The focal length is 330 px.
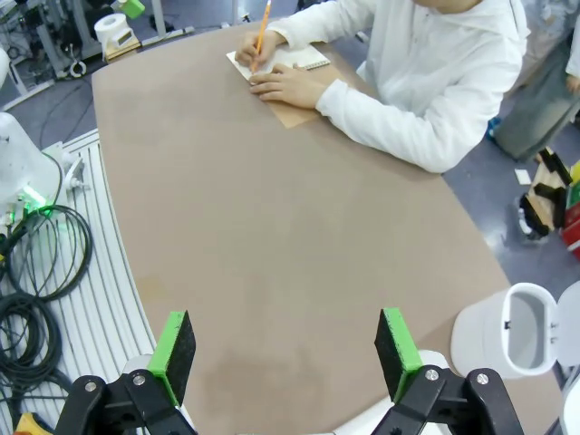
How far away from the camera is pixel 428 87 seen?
1.996ft

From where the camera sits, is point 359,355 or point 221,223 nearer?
point 359,355

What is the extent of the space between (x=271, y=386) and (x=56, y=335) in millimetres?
457

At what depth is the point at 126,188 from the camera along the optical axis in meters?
0.537

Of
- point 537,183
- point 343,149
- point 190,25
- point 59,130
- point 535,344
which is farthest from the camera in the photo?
point 190,25

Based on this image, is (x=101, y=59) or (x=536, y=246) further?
(x=101, y=59)

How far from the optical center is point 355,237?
539 millimetres

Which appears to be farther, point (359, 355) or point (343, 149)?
point (343, 149)

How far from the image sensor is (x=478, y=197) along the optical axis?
5.799ft

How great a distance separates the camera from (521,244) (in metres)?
1.657

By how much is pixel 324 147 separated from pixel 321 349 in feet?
1.199

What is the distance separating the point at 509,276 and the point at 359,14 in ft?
5.248

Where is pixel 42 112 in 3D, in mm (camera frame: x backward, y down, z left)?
(-1676, -758, 1665)

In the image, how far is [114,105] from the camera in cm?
61.9

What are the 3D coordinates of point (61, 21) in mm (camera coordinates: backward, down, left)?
(-1494, -1361, 1522)

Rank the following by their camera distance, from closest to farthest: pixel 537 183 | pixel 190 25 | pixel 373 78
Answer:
pixel 373 78
pixel 537 183
pixel 190 25

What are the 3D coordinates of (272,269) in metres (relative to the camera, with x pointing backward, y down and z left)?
(-0.503, 0.068, 0.026)

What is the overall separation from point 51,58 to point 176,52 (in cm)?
174.1

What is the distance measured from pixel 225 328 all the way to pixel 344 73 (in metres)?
0.612

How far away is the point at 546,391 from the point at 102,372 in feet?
2.858

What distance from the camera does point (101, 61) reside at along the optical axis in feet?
6.233

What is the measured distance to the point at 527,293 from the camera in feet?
1.279

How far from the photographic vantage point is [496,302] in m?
0.391
